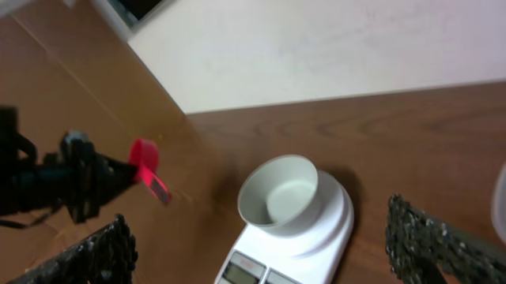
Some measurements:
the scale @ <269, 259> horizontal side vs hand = right
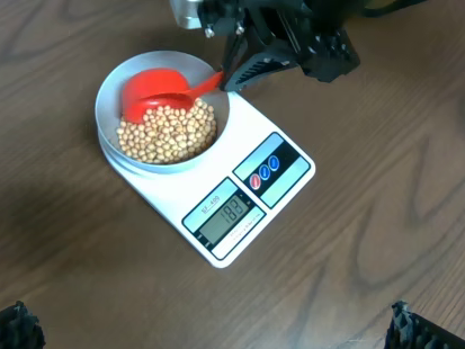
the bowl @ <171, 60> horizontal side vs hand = left
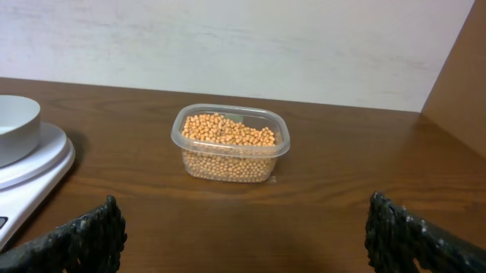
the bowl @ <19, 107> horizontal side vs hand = left
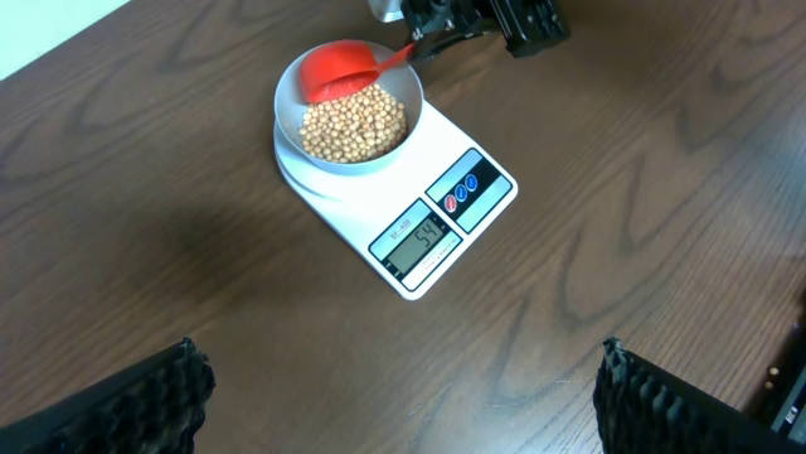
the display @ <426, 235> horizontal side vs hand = right
